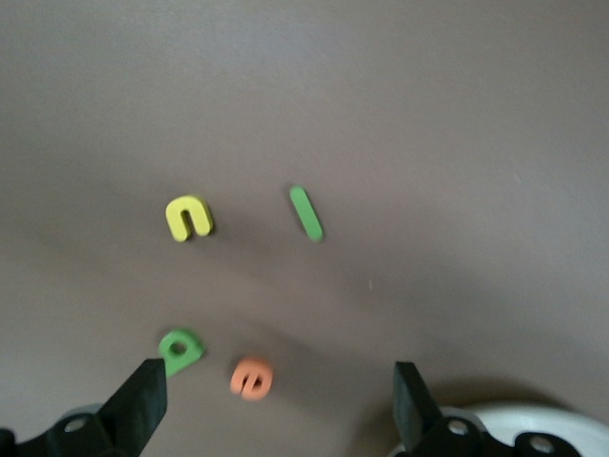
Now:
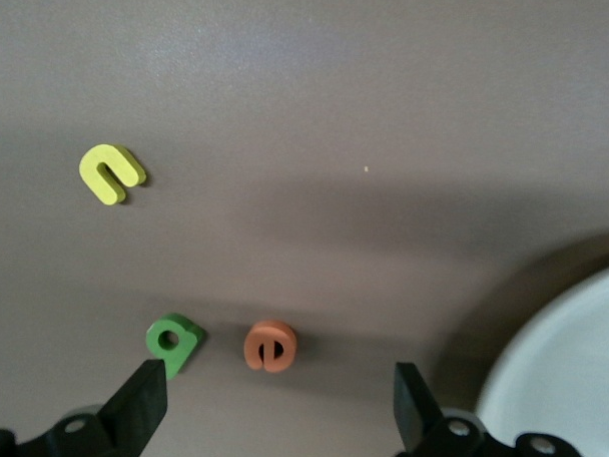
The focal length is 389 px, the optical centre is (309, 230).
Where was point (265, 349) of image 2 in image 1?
[248, 380]
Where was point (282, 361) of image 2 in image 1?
[259, 392]
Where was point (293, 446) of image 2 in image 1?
[238, 452]
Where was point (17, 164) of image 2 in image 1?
[114, 181]
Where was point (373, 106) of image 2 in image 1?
[391, 245]
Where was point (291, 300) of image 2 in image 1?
[282, 350]
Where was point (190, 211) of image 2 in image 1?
[234, 264]
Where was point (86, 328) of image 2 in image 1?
[113, 316]
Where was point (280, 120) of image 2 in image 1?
[326, 230]
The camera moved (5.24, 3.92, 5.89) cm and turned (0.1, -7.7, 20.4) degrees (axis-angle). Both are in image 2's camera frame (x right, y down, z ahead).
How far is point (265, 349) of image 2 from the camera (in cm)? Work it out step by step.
Same point in image 1: (248, 380)
Lens distortion: small
Without the rotation = (248, 380) rotated by (-0.1, 7.7, -20.4) degrees = (356, 383)
Disparity in x = 356 - 265 = 91 px
Pixels from centre = 356 - 309 = 47 px
Depth = (focal length * move right - pixels from centre * move ahead) / disparity = (389 * 5.24 - 47 * 5.89) / 91 = (2038.36 - 276.83) / 91 = 1761.53 / 91 = 19.4 cm
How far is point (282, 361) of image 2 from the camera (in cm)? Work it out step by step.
Same point in image 1: (259, 392)
Lens distortion: small
Without the rotation = (259, 392) rotated by (-0.1, 7.7, -20.4) degrees = (370, 391)
Disparity in x = 370 - 282 = 88 px
Pixels from centre = 370 - 309 = 61 px
Depth = (focal length * move right - pixels from centre * move ahead) / disparity = (389 * 5.24 - 61 * 5.89) / 88 = (2038.36 - 359.29) / 88 = 1679.07 / 88 = 19.1 cm
